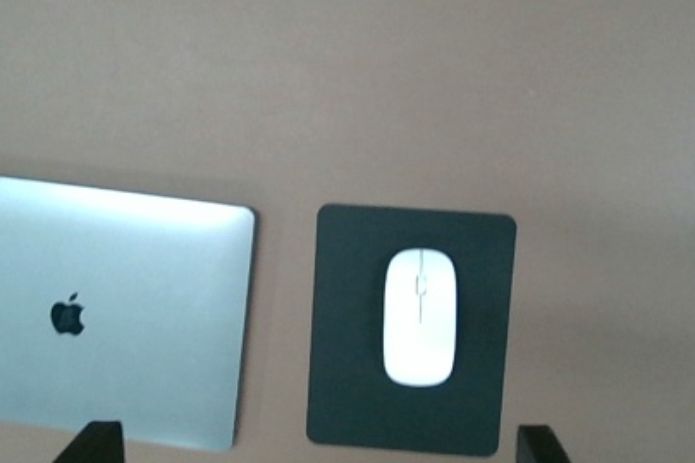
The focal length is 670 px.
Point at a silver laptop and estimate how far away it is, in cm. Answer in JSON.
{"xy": [67, 307], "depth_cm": 56.6}
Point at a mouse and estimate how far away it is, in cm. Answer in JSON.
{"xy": [418, 293], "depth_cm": 53.9}
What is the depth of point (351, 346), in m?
0.567
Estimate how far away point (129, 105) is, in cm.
55.6
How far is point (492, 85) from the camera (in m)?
0.542
